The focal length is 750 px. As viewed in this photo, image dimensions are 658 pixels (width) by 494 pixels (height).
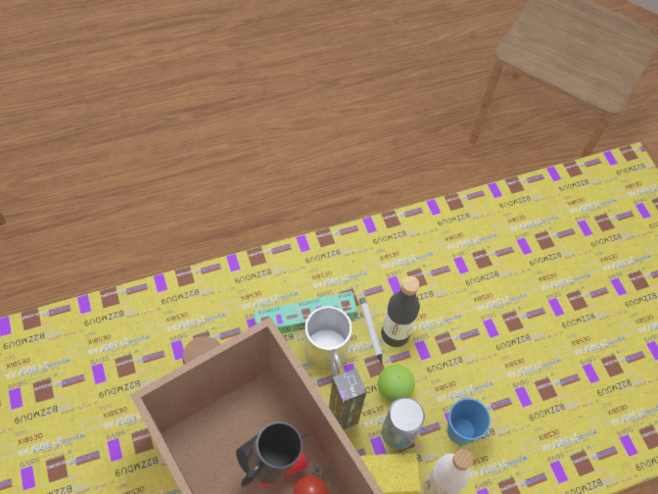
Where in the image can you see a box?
[347, 398]

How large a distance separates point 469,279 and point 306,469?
0.53 m

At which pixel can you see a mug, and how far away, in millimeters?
(327, 334), 1508 millimeters

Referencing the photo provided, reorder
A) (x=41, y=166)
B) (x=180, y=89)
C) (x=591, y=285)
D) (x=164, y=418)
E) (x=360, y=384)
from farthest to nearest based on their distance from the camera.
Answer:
(x=180, y=89)
(x=41, y=166)
(x=591, y=285)
(x=164, y=418)
(x=360, y=384)

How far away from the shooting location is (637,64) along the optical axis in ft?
7.73

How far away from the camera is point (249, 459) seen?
1218 mm

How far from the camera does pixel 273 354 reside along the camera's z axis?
136.0cm

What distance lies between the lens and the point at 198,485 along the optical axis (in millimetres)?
1358

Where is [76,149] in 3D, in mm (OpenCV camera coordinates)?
(-887, -343, 2662)

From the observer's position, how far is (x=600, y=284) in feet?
5.22

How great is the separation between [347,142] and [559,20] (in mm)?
838

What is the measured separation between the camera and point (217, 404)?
4.698ft

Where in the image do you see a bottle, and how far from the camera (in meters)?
(401,314), 1.374 meters

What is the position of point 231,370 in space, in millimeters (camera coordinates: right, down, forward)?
(-175, 221, 1348)

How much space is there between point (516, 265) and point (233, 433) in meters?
0.69

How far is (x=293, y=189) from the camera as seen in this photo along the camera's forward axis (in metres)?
2.62

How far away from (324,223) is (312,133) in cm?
38.5

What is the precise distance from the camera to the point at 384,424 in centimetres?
137.0

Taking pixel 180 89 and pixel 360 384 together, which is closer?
pixel 360 384

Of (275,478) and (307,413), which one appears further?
(307,413)

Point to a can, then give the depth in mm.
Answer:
(402, 422), 1306 mm
